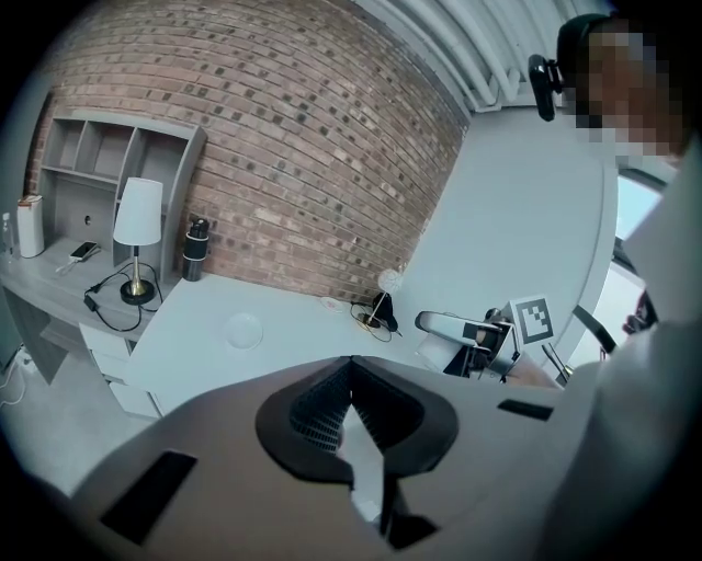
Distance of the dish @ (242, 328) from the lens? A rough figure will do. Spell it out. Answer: Nineteen inches
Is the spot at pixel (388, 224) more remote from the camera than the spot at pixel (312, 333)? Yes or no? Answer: Yes
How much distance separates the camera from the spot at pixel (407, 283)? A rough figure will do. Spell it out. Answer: Forty-eight inches
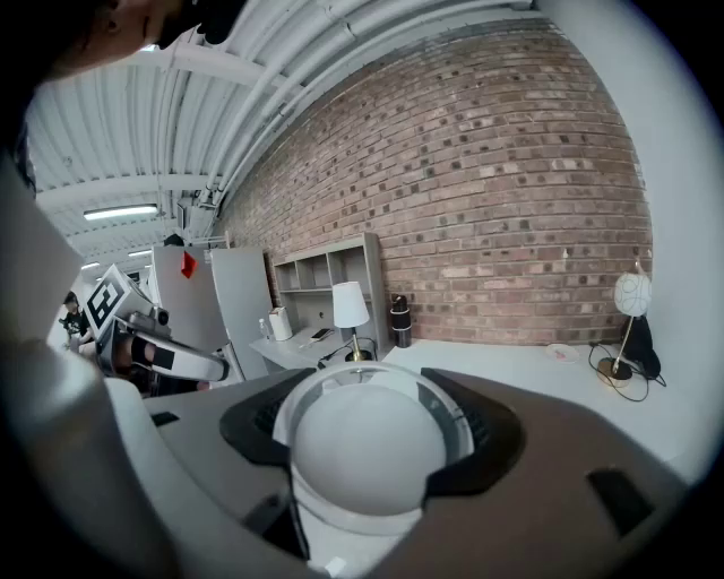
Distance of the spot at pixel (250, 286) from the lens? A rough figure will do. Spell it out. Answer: Fifty-eight inches
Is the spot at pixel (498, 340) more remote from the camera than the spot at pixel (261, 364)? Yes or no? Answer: No
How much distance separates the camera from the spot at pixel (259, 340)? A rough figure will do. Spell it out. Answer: Forty-six inches
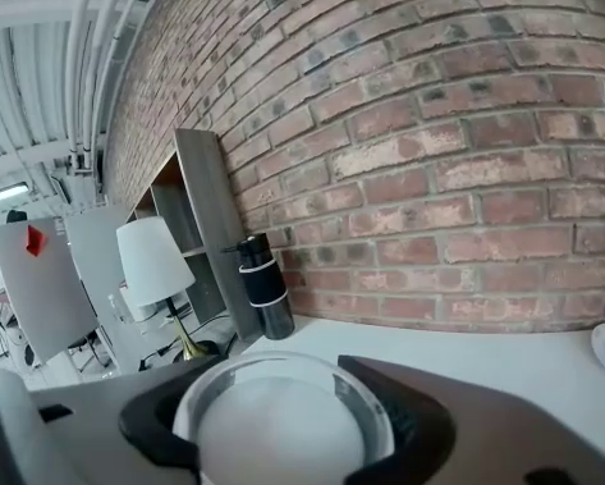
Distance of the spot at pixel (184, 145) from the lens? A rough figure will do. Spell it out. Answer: Seventeen inches
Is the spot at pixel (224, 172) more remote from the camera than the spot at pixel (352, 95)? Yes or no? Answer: Yes
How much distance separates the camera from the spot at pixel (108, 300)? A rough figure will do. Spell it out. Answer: Thirty-eight inches
